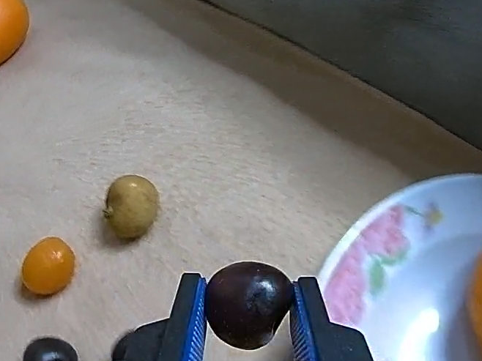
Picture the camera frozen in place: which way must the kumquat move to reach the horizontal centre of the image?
right
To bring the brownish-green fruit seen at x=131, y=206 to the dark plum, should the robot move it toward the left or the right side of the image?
right
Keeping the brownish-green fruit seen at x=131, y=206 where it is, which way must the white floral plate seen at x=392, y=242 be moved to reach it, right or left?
left
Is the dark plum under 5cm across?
Yep
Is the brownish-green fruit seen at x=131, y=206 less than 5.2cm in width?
Yep
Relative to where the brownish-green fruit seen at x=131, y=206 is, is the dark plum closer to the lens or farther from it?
closer
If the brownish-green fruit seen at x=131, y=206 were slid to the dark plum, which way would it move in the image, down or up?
down
